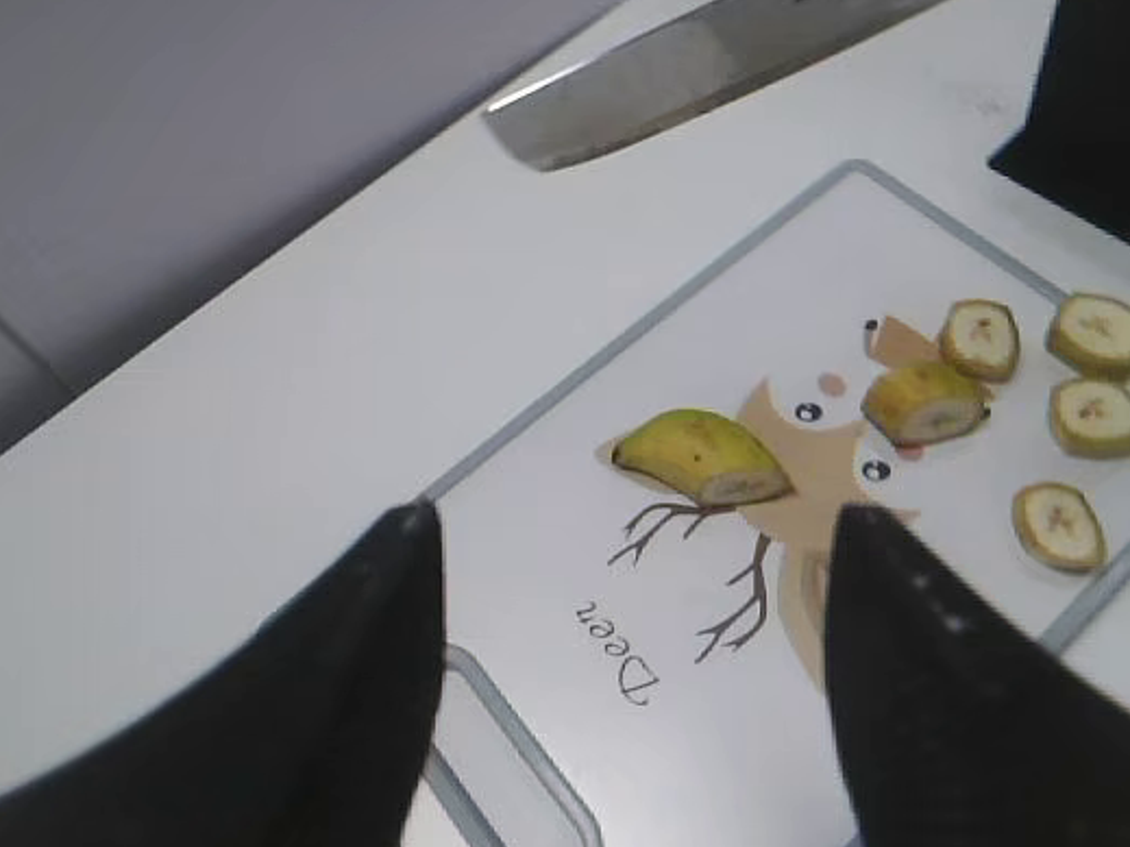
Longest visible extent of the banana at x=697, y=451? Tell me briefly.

I'd guess 66 mm.

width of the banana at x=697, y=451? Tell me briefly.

I'd put it at 36 mm.

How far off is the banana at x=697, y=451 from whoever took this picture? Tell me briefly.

I'd estimate 444 mm.

